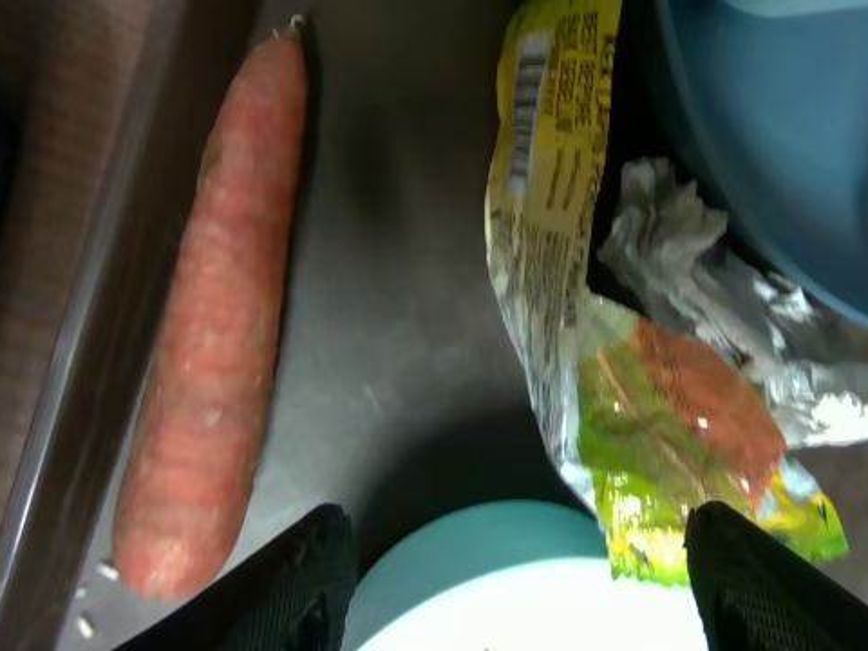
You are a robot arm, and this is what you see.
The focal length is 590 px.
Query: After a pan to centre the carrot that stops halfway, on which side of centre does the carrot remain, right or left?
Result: left
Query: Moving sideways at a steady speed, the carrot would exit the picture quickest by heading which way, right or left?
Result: left
